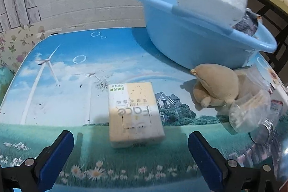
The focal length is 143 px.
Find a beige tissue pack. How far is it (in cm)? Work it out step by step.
Pixel: (134, 115)
Edge pixels: (108, 117), (158, 109)
Span in pixels = sqrt((158 - 108)^2 + (117 - 109)^2) = 51 px
Actual span: about 4.6 cm
Distance = focal length * actual span / span in pixels = 143 * 4.6 / 51 = 12.9 cm
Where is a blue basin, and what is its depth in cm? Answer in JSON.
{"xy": [194, 37], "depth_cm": 14.0}
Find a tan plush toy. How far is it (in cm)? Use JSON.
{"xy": [215, 84], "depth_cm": 12.8}
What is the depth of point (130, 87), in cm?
14.4
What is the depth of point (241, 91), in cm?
12.4
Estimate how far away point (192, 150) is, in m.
0.098
